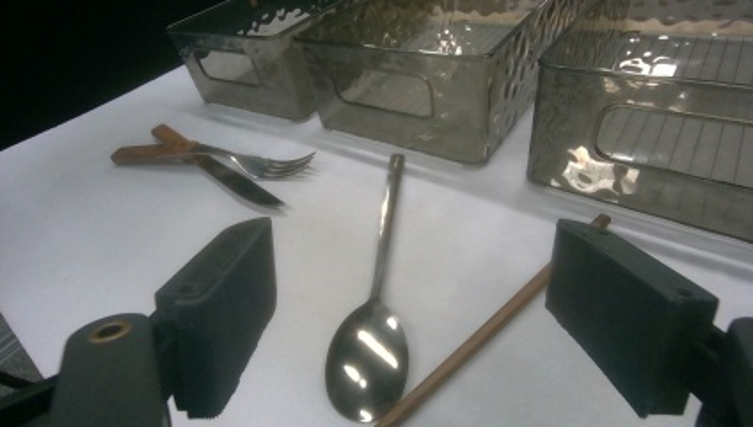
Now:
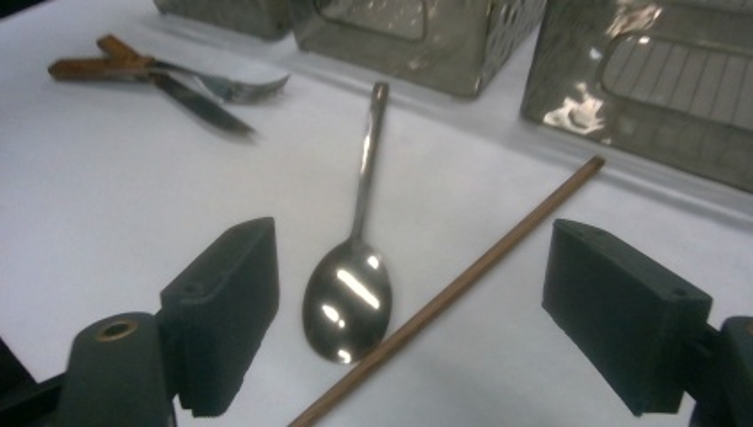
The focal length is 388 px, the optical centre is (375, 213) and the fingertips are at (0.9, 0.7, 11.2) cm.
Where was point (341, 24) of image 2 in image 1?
[359, 105]
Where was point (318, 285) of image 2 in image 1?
[340, 346]
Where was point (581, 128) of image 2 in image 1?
[586, 189]
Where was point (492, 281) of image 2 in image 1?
[506, 339]
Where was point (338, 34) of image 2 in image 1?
[357, 114]
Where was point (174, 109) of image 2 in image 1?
[214, 186]
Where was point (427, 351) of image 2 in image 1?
[443, 410]
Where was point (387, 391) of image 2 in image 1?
out of view
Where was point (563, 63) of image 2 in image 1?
[563, 130]
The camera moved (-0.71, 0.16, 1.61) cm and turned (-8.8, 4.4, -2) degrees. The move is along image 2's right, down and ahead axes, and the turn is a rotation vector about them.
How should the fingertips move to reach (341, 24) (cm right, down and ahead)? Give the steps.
Same point in image 1: (359, 105)
Lens distortion: small, but the shift is too small to rely on once the turn is undone
Estimated depth ≈ 25.3 cm
Right of the camera ≈ -2.2 cm
Down from the camera ≈ -12.5 cm
Offset = (right, down, depth) - fingertips = (-2.2, -12.5, 25.3) - (0.9, 0.7, 11.2) = (-3.1, -13.2, 14.1) cm
Would closing now pinch that exact spot? no
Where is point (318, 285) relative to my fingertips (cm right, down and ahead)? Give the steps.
Same point in image 1: (340, 346)
Lens distortion: small
Corrected for the turn = (340, 346) rotated by (8.8, -4.4, 2) degrees = (308, 281)
Parallax in x = 308 - 318 = -10 px
Pixels from centre = 308 - 375 = -67 px
Depth = (focal length × move right - pixels from centre × move ahead) / parallax = (388 × (-0.71) - (-67) × 1.61) / (-10) = (-275.48 - (-107.87)) / (-10) = -167.61 / (-10) = 16.8 cm
Right of the camera = (x - centre x) × depth / focal length = (318 - 375) × 16.8 / 388 = -2.5 cm
Down from the camera = (y - centre y) × depth / focal length = (285 - 213) × 16.8 / 388 = 3.1 cm
Offset = (right, down, depth) - fingertips = (-2.5, 3.1, 16.8) - (0.9, 0.7, 11.2) = (-3.4, 2.4, 5.6) cm
Would closing now pinch that exact spot? no
